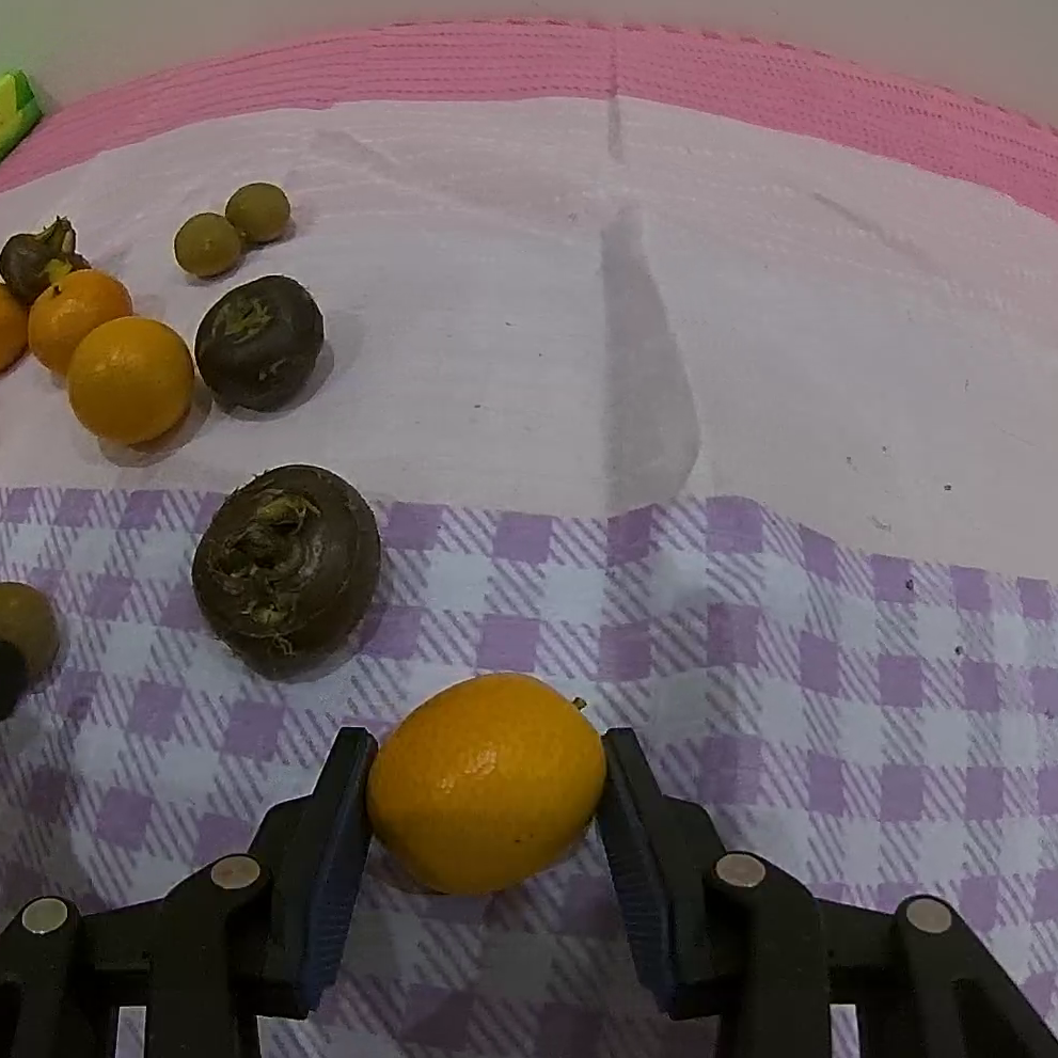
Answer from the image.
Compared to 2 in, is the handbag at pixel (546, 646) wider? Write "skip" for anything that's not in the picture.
skip

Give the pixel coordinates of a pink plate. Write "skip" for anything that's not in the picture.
skip

